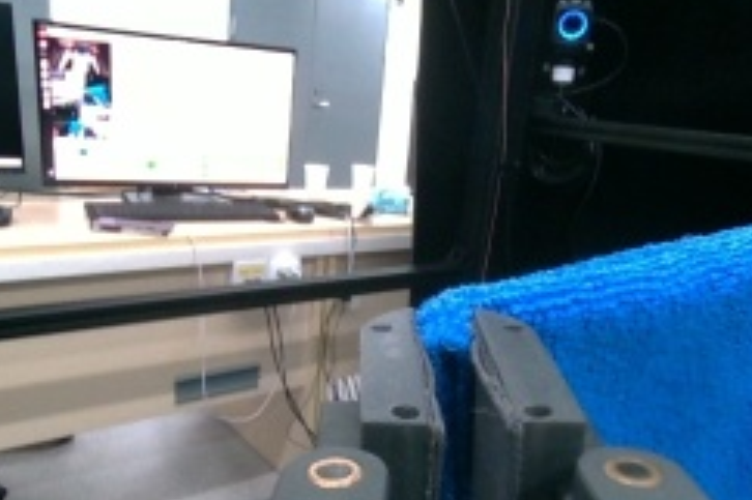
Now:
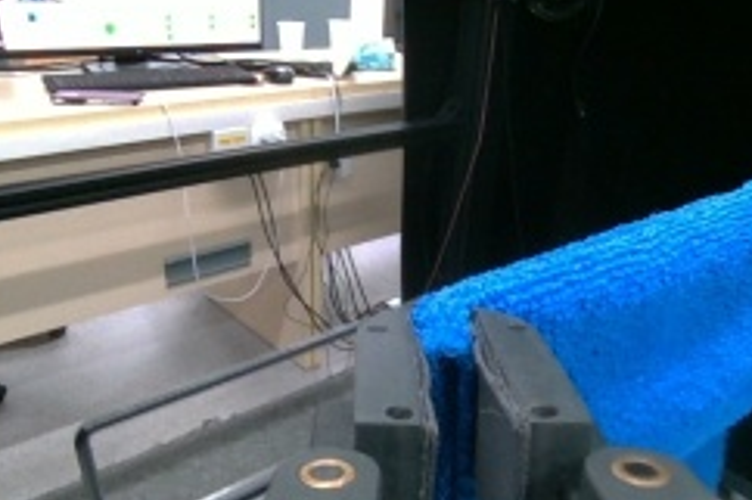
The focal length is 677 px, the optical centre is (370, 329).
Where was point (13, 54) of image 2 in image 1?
[63, 182]
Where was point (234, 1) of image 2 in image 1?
[266, 147]
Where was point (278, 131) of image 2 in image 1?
[294, 266]
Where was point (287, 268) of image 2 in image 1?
[292, 393]
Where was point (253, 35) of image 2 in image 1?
[280, 177]
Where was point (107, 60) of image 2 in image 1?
[145, 191]
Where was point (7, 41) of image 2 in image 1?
[58, 171]
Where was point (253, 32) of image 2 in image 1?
[280, 174]
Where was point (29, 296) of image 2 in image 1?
[43, 404]
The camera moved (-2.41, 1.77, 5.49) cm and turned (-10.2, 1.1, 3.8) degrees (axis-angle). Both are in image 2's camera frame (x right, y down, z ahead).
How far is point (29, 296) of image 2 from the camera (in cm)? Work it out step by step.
Same point in image 1: (43, 404)
Lens distortion: small
Without the rotation = (43, 404) rotated by (10.2, -1.1, -3.8) degrees = (31, 305)
Shift in y = 305 − 296 = 9 px, too small to triangulate
Estimated depth ≈ 131.2 cm
